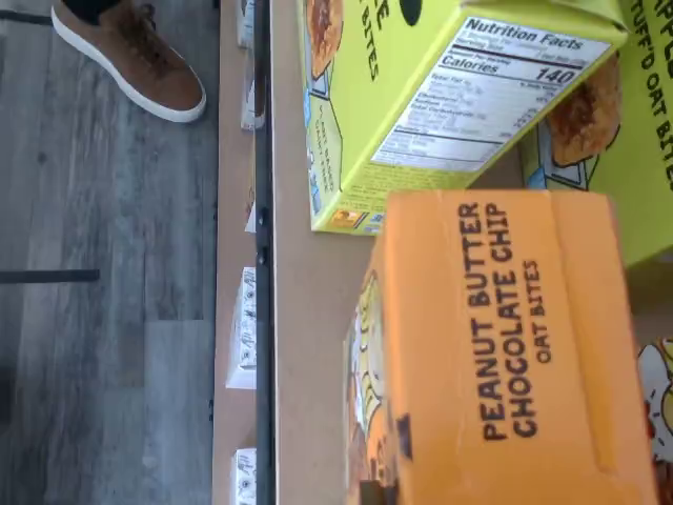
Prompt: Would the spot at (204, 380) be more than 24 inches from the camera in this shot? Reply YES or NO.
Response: YES.

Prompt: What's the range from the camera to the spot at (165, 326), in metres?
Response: 0.967 metres.

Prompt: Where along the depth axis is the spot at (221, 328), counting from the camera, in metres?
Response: 0.917 metres.

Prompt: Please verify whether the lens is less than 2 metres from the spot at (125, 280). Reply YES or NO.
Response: YES.

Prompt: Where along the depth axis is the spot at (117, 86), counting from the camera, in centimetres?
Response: 108.5 centimetres.

